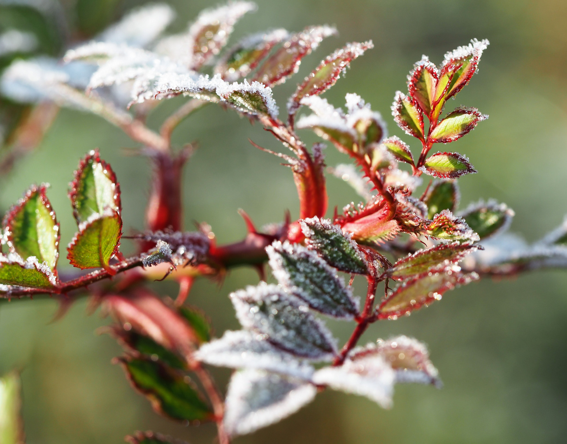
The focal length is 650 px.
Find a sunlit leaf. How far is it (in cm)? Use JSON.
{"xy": [283, 321], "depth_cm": 9.9}
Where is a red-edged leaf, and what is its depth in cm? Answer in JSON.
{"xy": [421, 292], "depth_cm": 10.0}
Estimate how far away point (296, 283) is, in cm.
9.7
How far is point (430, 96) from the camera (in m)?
0.097
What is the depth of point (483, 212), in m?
0.130
